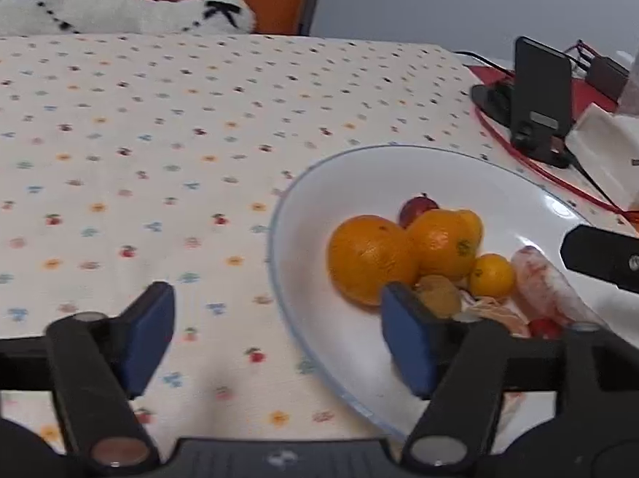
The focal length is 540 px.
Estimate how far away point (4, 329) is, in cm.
20.3
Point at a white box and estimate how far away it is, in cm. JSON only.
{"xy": [621, 144], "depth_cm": 37.6}
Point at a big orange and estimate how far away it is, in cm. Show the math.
Pixel: (369, 257)
Endpoints: (332, 284), (406, 232)
Apparent size = √((406 - 332)² + (284 - 232)²) = 90 px
Physical size ≈ 4.1 cm
Depth = focal length · physical size / apparent size = 540 · 4.1 / 90 = 24.6 cm
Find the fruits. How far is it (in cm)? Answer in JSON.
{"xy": [431, 260], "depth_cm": 24.8}
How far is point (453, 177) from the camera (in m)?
0.312
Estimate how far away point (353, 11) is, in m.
1.670
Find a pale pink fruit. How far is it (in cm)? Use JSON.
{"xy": [548, 289], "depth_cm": 23.5}
